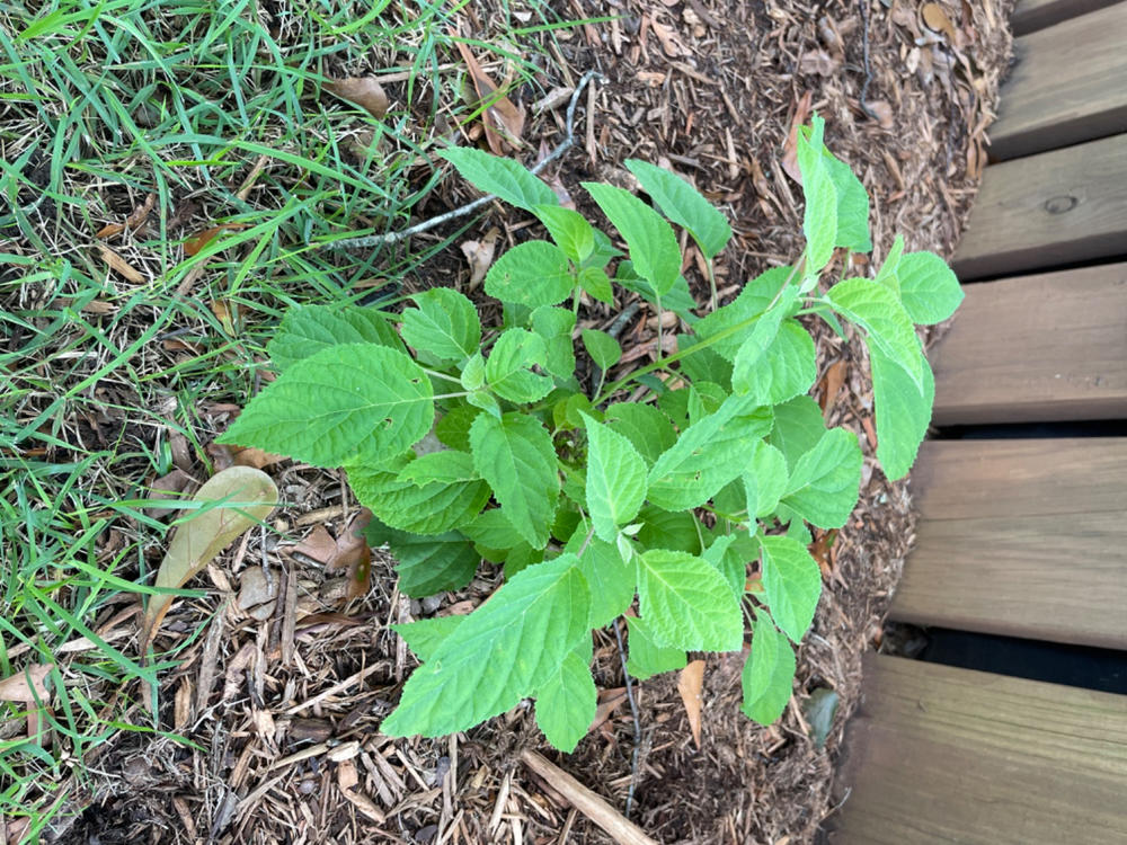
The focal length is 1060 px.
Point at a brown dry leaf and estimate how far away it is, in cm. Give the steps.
Pixel: (211, 532)
Endpoints: (141, 649), (258, 471)
Size in pixels = √((258 - 141)² + (649 - 471)²) = 213 px
Physical size ≈ 15.3 cm
Depth = focal length · physical size / size in pixels = 1060 · 15.3 / 213 = 76.1 cm
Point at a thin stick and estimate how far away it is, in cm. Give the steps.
Pixel: (478, 202)
Endpoints: (316, 247), (602, 76)
Size in pixels = √((602 - 316)² + (247 - 76)²) = 333 px
Physical size ≈ 26.9 cm
Depth = focal length · physical size / size in pixels = 1060 · 26.9 / 333 = 85.6 cm
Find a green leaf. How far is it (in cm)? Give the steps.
Pixel: (339, 407)
Endpoints: (218, 438), (432, 391)
Size in pixels = √((432 - 218)² + (438 - 391)²) = 219 px
Physical size ≈ 13.2 cm
Depth = focal length · physical size / size in pixels = 1060 · 13.2 / 219 = 63.9 cm
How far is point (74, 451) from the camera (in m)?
0.748
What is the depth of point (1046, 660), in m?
1.002
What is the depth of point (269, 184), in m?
0.810
